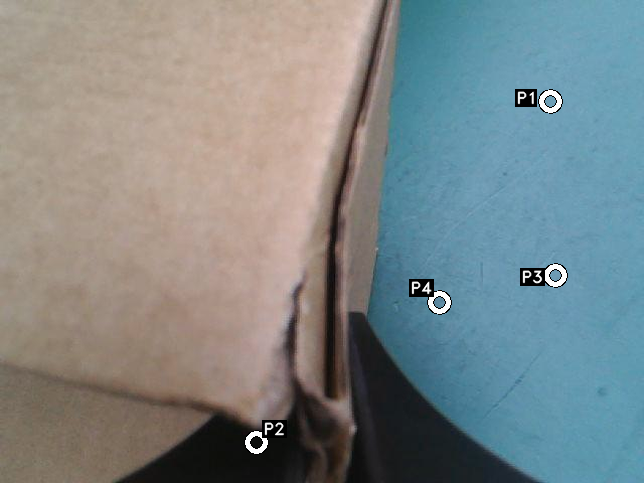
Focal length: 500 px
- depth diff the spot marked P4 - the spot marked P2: 7.4 inches
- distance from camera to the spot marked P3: 9.9 inches
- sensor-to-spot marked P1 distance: 10.9 inches
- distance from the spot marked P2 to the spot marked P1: 10.5 inches
